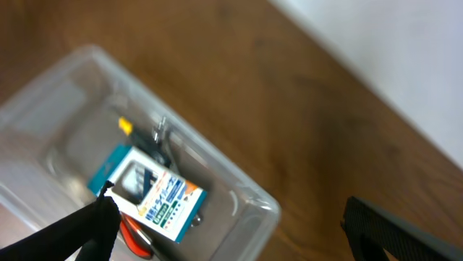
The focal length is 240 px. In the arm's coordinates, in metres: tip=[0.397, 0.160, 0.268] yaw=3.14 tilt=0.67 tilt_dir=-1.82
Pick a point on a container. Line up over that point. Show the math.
Container: at (61, 134)
Going straight down, the gripper lands at: (196, 191)
Offset right in the picture ~ -0.200 m
Offset up in the picture ~ 0.080 m
Picture right, in the arm's axes = (cos(yaw), sin(yaw)) = (cos(3.14), sin(3.14)) = (-1.000, 0.002)
Picture up, in the arm's axes = (-sin(yaw), cos(yaw)) = (-0.002, -1.000)
Move = offset right * picture right + offset up * picture up = -0.200 * (-1.000, 0.002) + 0.080 * (-0.002, -1.000) = (0.200, -0.080) m
Target = tip + move = (0.397, 0.160) + (0.200, -0.080) = (0.597, 0.080) m
Length of the move = sqrt(0.200**2 + (-0.080)**2) = 0.215 m
Lined up to begin with (within 0.02 m)? 0.215 >= 0.02, so no
